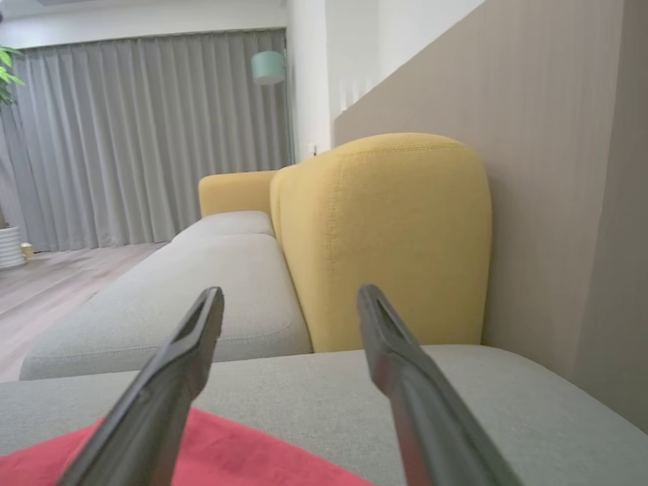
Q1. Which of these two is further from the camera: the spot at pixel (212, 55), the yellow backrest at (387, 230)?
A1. spot at pixel (212, 55)

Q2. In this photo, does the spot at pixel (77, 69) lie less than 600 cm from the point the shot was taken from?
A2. Yes.

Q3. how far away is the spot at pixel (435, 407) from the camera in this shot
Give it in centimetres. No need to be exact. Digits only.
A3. 7

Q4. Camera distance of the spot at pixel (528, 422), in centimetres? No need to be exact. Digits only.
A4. 33

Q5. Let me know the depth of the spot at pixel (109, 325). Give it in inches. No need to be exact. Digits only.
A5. 24

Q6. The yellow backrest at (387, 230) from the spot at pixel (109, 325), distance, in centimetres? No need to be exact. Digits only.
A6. 56

